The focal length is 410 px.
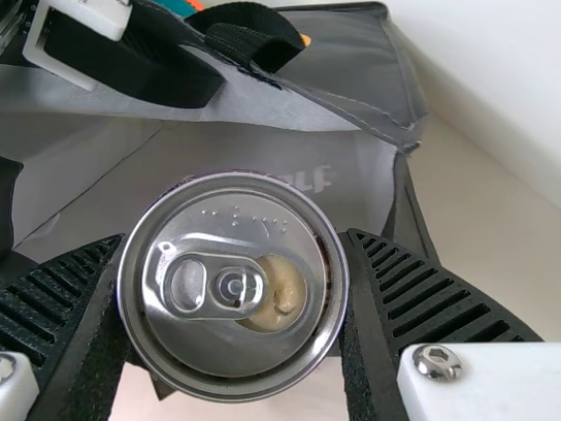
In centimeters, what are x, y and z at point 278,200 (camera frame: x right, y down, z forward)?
(0.0, -0.2, 10.2)

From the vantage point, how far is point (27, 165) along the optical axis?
235mm

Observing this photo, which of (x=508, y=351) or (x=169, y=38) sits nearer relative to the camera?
(x=508, y=351)

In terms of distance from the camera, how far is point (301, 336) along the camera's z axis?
97mm

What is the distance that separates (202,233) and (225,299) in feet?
0.057

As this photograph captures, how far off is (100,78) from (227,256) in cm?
14.6

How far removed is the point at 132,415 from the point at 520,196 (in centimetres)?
44.8

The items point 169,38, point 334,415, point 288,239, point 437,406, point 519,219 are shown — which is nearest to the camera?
point 437,406

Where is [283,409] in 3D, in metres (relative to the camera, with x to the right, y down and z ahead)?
(0.002, 0.179, 0.361)

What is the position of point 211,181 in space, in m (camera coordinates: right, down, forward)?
(-0.017, -0.007, 0.101)

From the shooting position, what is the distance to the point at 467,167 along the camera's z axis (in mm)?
457

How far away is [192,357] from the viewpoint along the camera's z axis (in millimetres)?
95

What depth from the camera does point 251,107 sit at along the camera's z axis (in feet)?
0.795

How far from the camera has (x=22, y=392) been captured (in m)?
0.061

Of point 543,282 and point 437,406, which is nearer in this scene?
point 437,406

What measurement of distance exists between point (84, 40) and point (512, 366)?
200 mm

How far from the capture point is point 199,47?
0.713 ft

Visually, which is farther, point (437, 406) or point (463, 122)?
point (463, 122)

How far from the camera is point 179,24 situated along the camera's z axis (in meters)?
0.207

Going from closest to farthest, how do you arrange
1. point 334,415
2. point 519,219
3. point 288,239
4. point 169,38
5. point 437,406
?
point 437,406
point 288,239
point 169,38
point 334,415
point 519,219

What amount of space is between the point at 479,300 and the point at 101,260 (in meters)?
0.088

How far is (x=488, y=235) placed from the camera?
1.353 feet

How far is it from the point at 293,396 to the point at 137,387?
0.155 metres
